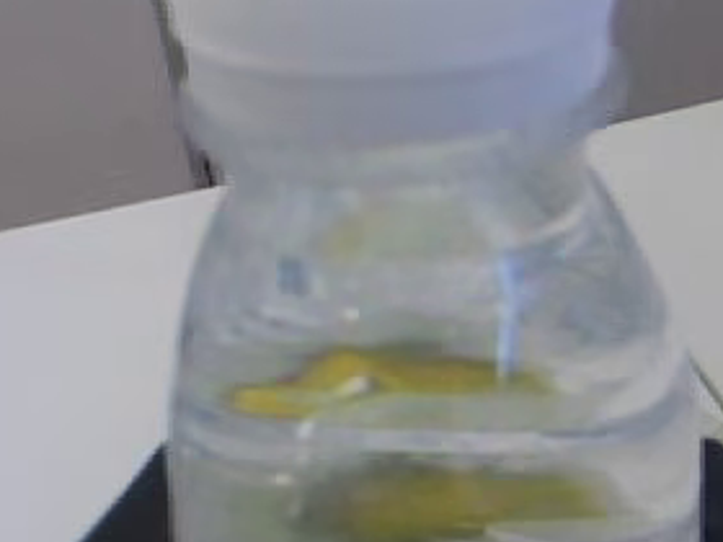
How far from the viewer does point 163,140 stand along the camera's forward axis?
1380 millimetres

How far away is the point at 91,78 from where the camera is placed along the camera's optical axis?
1.325 m

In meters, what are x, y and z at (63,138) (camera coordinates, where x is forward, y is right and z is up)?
(1.351, -0.312, 0.140)

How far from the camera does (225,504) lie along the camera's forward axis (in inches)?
4.09

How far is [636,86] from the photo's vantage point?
1.435m

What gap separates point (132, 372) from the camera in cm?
72.0

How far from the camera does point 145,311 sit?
768 millimetres

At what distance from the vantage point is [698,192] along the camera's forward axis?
799mm

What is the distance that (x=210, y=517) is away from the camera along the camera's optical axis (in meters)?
0.101

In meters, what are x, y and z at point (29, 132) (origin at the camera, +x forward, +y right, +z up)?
(1.341, -0.343, 0.145)

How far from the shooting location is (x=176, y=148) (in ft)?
4.555
